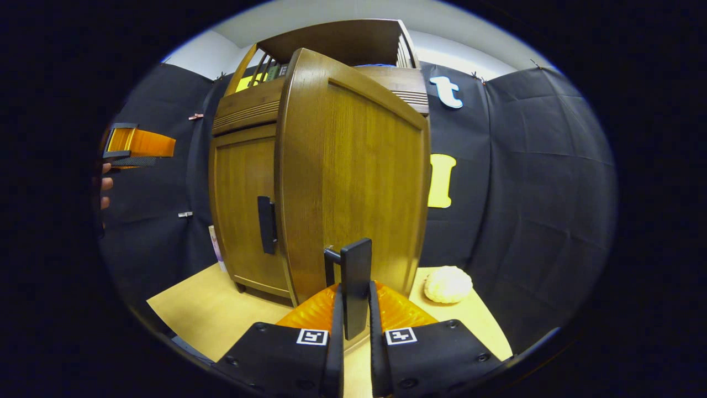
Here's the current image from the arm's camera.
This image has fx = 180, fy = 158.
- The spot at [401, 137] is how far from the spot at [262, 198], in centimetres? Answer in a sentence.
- Measured point to point, the spot at [262, 198] and the spot at [401, 137] are 29.1 cm apart.
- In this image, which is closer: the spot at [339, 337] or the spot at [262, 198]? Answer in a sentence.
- The nearer to the camera, of the spot at [339, 337] and the spot at [262, 198], is the spot at [339, 337].
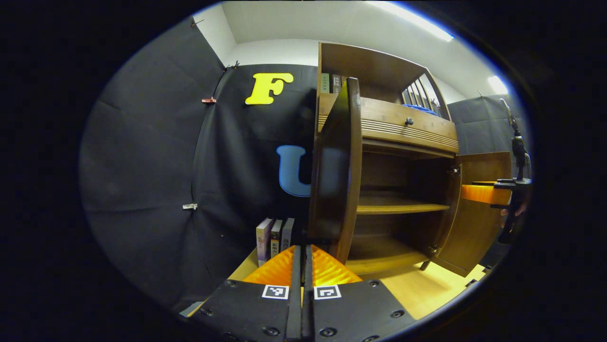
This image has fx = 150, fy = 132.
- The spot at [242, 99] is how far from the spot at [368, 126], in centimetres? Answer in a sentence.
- Measured point to point, the spot at [368, 126] and the spot at [242, 99] are 81.3 cm apart.
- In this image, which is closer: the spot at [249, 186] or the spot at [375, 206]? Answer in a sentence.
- The nearer to the camera, of the spot at [249, 186] and the spot at [375, 206], is the spot at [375, 206].
